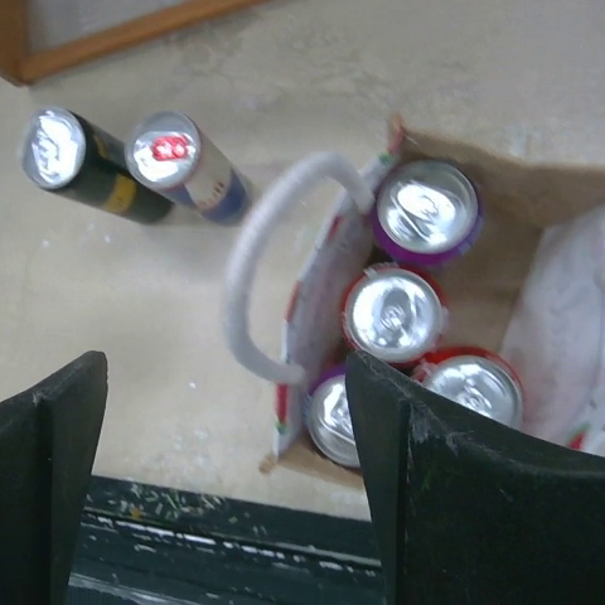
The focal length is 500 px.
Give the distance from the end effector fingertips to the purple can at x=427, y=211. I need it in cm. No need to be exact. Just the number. 20
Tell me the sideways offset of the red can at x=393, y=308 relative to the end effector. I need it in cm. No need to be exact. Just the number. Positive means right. +10
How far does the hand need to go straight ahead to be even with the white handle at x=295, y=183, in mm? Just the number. 67
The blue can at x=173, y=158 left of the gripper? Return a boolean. True
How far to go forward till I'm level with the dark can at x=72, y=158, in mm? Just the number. 200
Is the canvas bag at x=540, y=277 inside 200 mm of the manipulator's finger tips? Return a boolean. False
